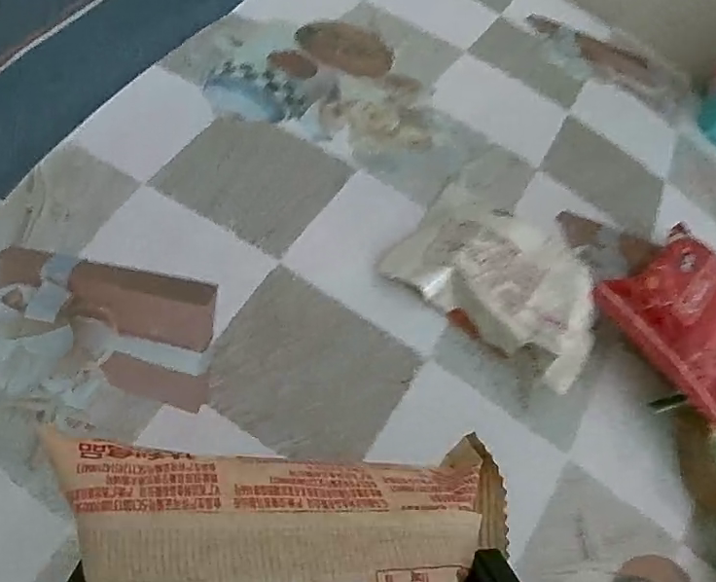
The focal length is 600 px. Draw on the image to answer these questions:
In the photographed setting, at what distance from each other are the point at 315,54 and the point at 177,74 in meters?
0.070

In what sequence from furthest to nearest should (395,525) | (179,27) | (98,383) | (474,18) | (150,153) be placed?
(474,18) > (179,27) > (150,153) > (98,383) > (395,525)

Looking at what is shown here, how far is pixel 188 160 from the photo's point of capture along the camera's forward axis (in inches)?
9.49

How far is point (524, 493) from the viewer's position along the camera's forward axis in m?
0.199

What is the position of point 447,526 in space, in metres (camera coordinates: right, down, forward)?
(0.017, 0.041, 0.099)

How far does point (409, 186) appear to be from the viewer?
0.838 ft

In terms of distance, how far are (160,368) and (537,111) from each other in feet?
0.761

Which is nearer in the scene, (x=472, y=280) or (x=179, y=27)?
(x=472, y=280)

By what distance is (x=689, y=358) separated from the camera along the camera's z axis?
207mm

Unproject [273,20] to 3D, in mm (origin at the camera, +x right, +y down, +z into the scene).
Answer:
(-41, -148, 300)

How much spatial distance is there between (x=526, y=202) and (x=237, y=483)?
0.693 ft

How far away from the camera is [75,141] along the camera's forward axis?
0.779ft

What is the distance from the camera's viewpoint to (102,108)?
0.250 meters

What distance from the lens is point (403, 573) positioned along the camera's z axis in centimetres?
9.0

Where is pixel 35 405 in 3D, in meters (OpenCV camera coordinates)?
(-0.109, 0.036, 0.180)

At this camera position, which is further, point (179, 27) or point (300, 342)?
point (179, 27)

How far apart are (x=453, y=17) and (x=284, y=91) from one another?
13.3 centimetres

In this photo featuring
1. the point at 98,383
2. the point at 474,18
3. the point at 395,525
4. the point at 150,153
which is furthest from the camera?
the point at 474,18

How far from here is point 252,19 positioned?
0.297 meters

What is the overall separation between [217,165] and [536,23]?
0.241 metres

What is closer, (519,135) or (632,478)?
(632,478)

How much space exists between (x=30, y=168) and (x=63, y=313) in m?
0.076

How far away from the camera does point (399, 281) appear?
0.231 metres
